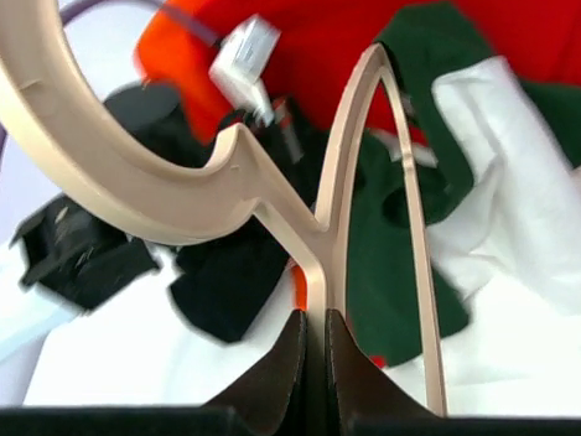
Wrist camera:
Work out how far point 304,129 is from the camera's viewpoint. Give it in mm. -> 399 mm or so.
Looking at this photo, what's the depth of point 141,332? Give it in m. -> Maybe 0.805 m.
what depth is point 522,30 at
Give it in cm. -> Somewhere near 41.9 cm.
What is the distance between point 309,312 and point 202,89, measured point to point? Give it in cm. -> Close to 32.3 cm.
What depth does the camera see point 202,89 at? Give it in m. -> 0.415 m from the camera.
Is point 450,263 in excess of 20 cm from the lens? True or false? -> True.
